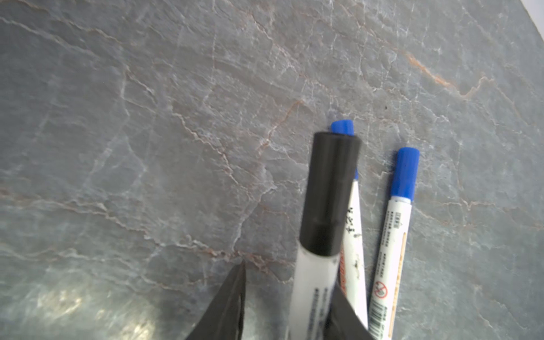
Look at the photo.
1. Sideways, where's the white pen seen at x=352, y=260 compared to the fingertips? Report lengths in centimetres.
right: 4.6 centimetres
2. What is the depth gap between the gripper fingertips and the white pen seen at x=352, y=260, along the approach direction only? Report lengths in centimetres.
1.6 centimetres
